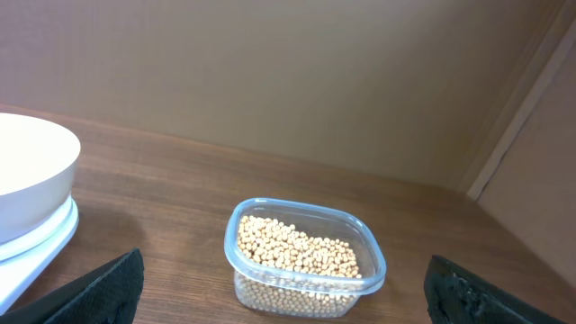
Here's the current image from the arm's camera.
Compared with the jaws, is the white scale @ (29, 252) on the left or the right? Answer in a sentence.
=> Relative to the end effector, the white scale @ (29, 252) falls on the left.
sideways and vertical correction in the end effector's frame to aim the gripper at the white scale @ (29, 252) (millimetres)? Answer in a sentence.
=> It's 230 millimetres left and 111 millimetres down in the gripper's frame.
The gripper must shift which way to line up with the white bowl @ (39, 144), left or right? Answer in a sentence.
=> With respect to the fingers, the white bowl @ (39, 144) is located on the left.
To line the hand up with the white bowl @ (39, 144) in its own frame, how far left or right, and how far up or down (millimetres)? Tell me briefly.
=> Move 277 millimetres left and 46 millimetres down.
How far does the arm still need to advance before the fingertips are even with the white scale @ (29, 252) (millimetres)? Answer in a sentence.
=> The fingertips would draw level with the white scale @ (29, 252) after a forward move of 129 millimetres.
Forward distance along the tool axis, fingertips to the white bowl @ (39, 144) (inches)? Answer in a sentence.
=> Projected onto the approach axis, the distance from the fingertips to the white bowl @ (39, 144) comes to 9.0 inches.
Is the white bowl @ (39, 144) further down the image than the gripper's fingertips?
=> No.
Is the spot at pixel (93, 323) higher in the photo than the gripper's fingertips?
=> No.
